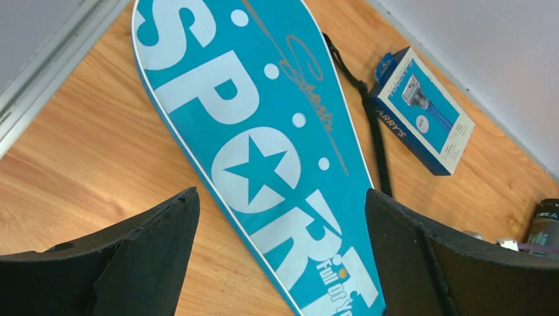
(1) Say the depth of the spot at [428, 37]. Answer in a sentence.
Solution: The distance from the camera to the spot at [428, 37] comes out to 49.6 centimeters.
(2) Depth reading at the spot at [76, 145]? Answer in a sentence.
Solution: The photo places the spot at [76, 145] at a depth of 29.1 centimeters.
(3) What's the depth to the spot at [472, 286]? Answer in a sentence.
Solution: Along the camera's viewing axis, the spot at [472, 286] is 6.6 centimeters out.
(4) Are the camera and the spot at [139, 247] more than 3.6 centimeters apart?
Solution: Yes
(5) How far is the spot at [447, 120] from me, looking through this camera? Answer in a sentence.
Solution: The distance from the camera to the spot at [447, 120] comes out to 46.8 centimeters.
